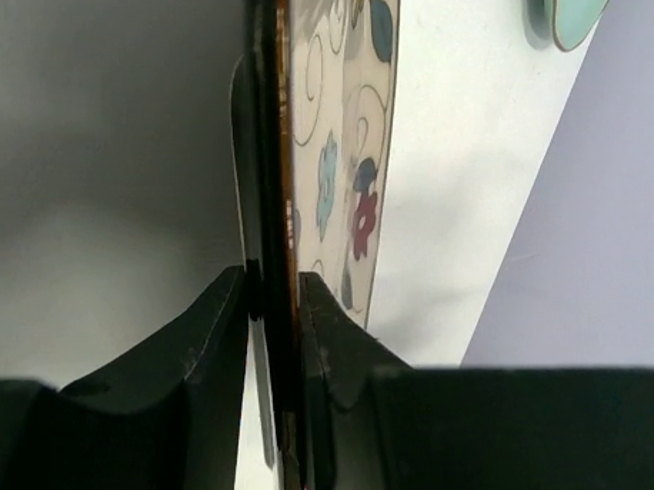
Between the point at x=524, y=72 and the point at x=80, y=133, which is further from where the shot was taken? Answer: the point at x=524, y=72
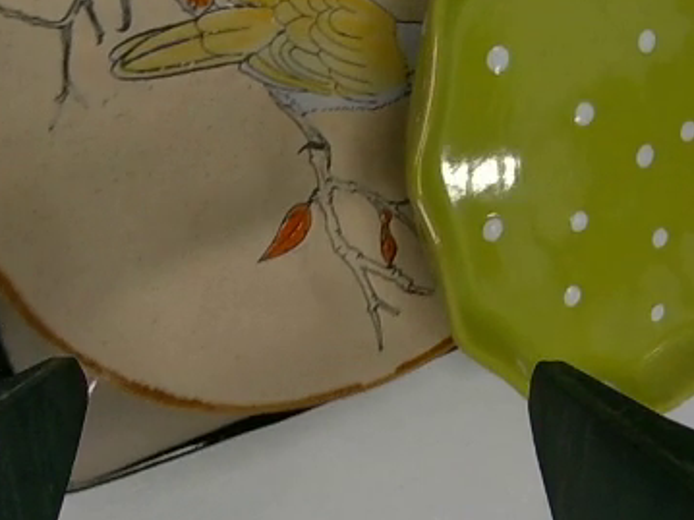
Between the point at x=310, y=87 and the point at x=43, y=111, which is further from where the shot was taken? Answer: the point at x=310, y=87
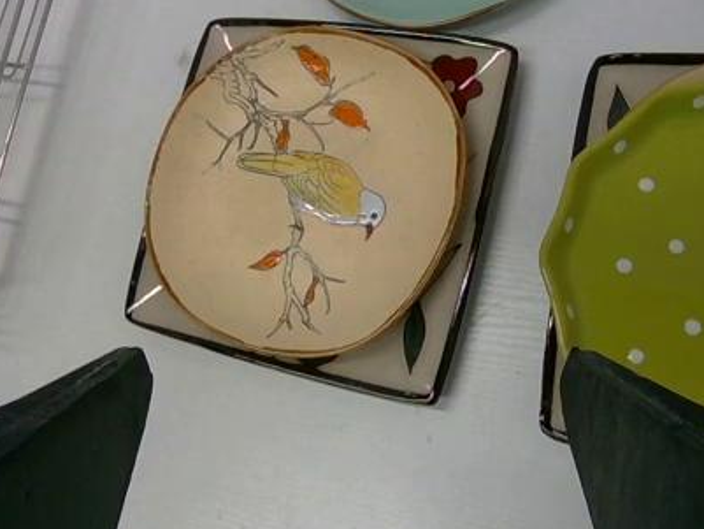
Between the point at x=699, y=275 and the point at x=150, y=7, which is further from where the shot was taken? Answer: the point at x=150, y=7
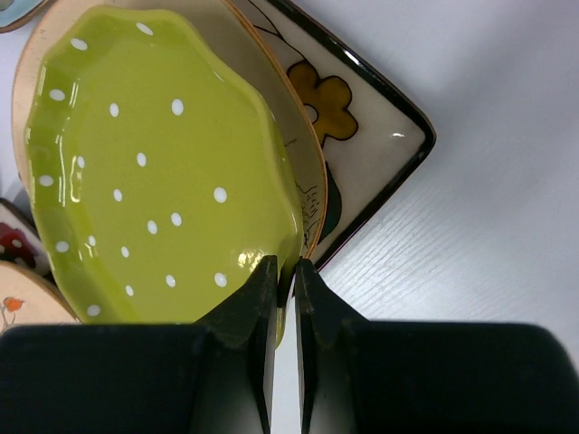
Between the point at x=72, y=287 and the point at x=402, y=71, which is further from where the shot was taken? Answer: the point at x=72, y=287
